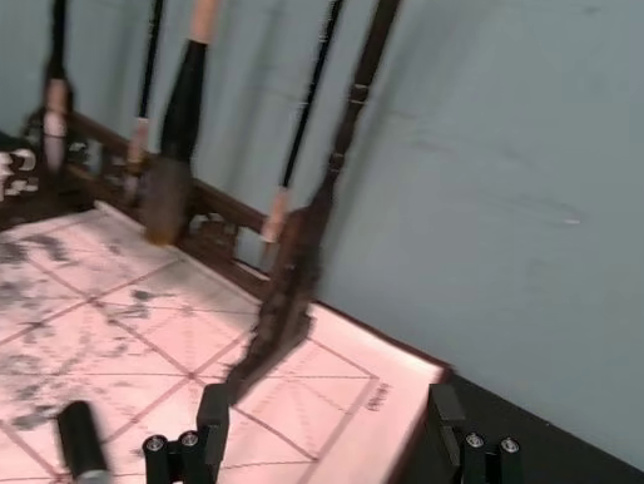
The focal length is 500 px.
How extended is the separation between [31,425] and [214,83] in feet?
1.035

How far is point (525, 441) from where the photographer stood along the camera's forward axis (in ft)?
1.223

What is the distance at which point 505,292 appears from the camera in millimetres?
401

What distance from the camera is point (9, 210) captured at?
404 millimetres

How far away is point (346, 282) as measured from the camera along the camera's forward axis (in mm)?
453

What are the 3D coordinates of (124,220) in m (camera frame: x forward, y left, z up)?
(0.480, 0.195, 0.022)

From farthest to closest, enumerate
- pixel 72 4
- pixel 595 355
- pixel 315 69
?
pixel 72 4 → pixel 595 355 → pixel 315 69

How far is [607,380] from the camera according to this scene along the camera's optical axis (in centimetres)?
39.0

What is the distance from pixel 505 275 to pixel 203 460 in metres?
0.323

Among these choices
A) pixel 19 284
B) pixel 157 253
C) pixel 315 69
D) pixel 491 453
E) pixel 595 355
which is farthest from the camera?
pixel 157 253

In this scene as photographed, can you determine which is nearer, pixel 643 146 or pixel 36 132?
pixel 643 146

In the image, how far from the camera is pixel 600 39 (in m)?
0.329

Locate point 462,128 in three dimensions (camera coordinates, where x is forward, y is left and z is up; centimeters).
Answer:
(37.9, -10.7, 8.6)

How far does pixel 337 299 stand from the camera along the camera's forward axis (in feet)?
1.510

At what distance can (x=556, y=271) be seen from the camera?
1.250ft

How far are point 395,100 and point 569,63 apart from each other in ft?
0.403

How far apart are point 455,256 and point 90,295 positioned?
0.954 ft

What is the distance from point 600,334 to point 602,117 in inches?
6.40

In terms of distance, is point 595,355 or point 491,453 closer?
point 491,453

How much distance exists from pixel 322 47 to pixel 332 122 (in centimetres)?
15.4

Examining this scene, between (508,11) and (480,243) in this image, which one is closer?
(508,11)

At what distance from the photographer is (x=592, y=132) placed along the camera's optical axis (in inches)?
13.59

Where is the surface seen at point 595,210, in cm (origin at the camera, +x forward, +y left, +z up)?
(35.8, -19.6, 2.3)
